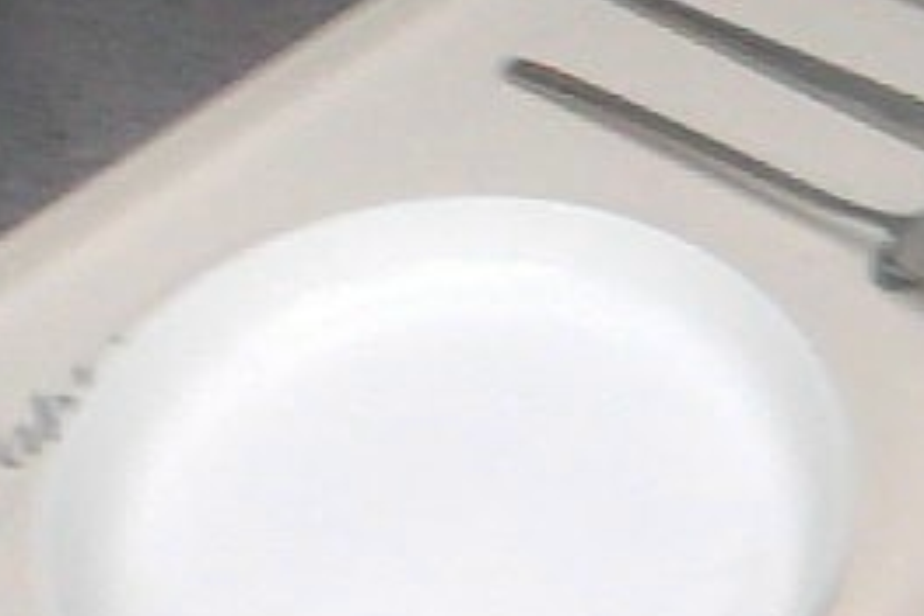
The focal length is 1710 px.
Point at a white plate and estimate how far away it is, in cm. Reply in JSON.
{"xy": [446, 516], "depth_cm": 40.2}
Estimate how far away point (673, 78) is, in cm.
49.9
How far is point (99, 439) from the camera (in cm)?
40.9
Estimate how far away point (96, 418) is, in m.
0.410
